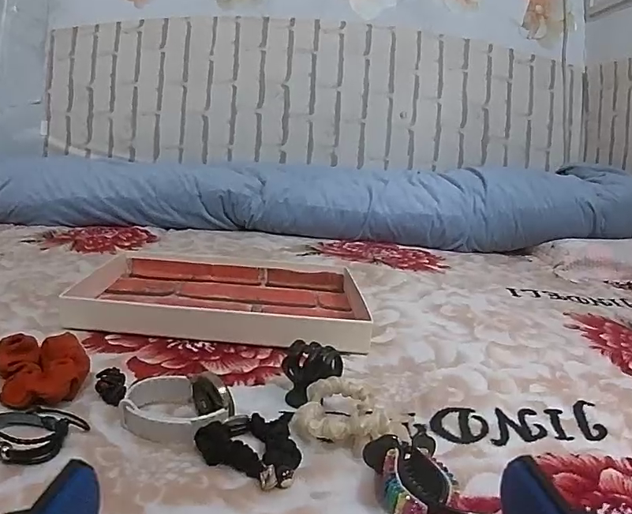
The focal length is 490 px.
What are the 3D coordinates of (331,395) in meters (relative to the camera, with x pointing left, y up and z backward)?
(-0.012, -0.100, -0.343)

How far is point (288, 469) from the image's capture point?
0.864 feet

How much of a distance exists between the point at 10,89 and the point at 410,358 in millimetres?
1625

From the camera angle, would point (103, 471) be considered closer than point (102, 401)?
Yes

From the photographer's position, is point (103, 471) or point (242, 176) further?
point (242, 176)

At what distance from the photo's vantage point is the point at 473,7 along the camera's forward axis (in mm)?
1411

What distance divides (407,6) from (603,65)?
68.0 cm

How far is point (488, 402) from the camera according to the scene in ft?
1.254

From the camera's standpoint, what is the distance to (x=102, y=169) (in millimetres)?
1131

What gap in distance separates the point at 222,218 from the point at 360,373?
71.9cm

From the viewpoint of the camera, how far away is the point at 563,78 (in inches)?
57.43

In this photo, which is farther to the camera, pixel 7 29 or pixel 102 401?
pixel 7 29

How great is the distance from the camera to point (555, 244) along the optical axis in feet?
3.392

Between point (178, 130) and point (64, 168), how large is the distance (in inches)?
17.62

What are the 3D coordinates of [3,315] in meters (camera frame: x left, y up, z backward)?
(0.353, -0.057, -0.466)

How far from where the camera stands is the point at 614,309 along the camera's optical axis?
0.743 meters

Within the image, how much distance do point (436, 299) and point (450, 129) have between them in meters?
1.001

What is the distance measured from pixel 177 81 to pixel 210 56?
0.425ft

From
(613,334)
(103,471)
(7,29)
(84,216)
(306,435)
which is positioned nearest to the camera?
(103,471)

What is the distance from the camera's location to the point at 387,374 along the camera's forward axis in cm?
44.3

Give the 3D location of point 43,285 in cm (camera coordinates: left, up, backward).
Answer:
(37.4, -3.0, -59.5)

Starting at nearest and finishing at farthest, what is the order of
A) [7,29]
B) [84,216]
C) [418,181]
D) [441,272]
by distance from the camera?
1. [441,272]
2. [84,216]
3. [418,181]
4. [7,29]

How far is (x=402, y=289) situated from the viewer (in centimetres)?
69.8
